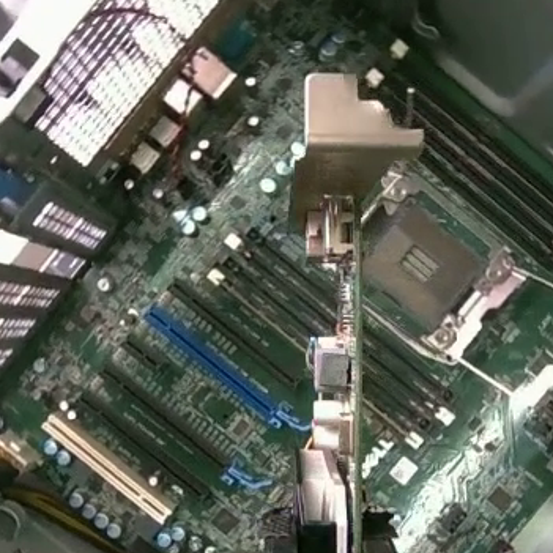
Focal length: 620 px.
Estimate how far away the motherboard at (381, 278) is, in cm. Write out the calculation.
True span ≈ 30.6 cm
Edge pixels: (160, 550), (505, 128)
Apparent span = √((505 - 160)² + (550 - 128)²) = 545 px
Distance from the camera = focal length · true span / apparent span = 620 · 30.6 / 545 = 34.8 cm
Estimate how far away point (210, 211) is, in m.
0.347
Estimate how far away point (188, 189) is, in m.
0.346
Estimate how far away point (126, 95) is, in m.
0.291
